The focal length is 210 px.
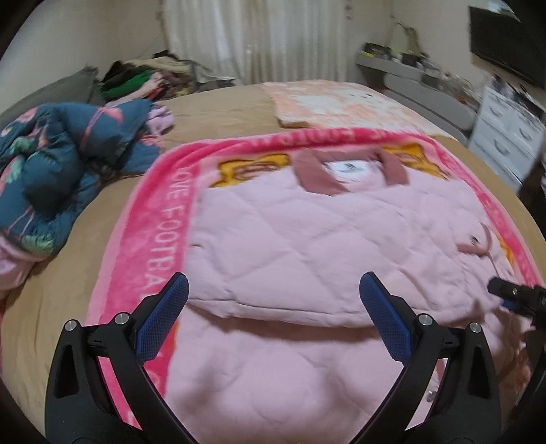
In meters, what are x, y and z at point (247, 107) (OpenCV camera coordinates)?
(-0.114, -0.506, 0.871)

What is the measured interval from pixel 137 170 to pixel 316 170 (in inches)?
20.13

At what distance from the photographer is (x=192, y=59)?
1806 mm

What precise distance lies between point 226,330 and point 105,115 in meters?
0.669

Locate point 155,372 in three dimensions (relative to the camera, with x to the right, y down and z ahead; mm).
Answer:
(-149, 196, 180)

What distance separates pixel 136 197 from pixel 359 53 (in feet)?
9.840

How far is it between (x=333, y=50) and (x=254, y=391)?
9.660ft

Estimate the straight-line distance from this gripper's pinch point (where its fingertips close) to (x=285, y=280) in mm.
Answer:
74

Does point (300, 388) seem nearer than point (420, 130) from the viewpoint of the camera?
Yes

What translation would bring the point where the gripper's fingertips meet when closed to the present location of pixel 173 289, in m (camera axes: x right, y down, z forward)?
(-0.049, 0.001, -0.037)

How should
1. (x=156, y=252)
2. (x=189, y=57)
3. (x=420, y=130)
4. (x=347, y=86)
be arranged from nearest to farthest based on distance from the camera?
(x=156, y=252) → (x=420, y=130) → (x=347, y=86) → (x=189, y=57)

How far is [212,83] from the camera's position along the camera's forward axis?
191.1 centimetres

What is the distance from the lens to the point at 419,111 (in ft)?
4.450

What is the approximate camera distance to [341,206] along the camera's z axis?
0.854ft

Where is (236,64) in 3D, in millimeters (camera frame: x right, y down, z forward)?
(-413, -1779, 1956)

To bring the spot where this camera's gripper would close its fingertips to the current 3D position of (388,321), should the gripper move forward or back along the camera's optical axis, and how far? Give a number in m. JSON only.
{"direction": "back", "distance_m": 0.057}

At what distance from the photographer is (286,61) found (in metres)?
2.019

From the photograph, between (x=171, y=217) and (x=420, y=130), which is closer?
(x=171, y=217)

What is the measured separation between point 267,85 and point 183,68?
3.620 ft

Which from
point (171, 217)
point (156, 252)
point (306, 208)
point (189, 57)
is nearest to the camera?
point (306, 208)

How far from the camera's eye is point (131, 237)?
0.352 m

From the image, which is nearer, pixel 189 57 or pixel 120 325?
pixel 120 325

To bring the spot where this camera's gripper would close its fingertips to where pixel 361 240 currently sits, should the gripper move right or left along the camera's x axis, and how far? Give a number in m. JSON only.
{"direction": "right", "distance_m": 0.100}

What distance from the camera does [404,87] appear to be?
1.440 m

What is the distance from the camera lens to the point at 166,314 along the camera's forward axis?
0.266 ft

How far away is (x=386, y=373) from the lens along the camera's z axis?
0.486ft
